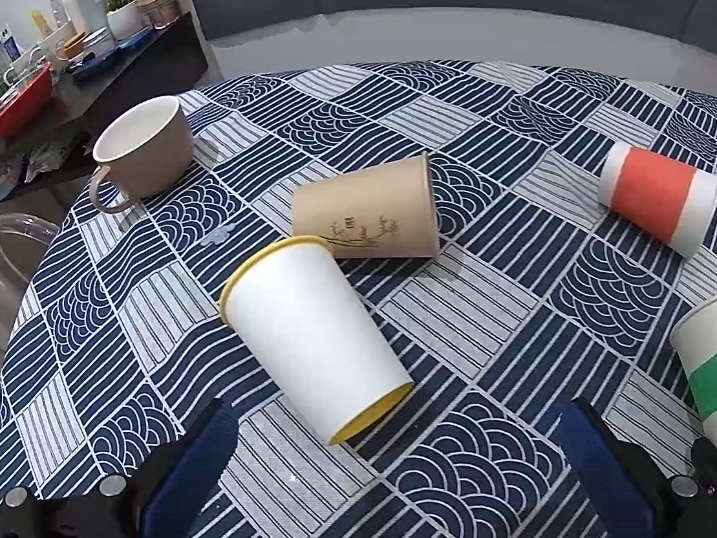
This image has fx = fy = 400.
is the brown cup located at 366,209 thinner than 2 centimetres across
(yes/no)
No
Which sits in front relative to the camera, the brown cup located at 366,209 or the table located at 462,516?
The table
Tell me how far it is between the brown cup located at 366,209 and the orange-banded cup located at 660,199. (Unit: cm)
20 centimetres
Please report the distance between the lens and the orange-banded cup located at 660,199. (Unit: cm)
23 centimetres
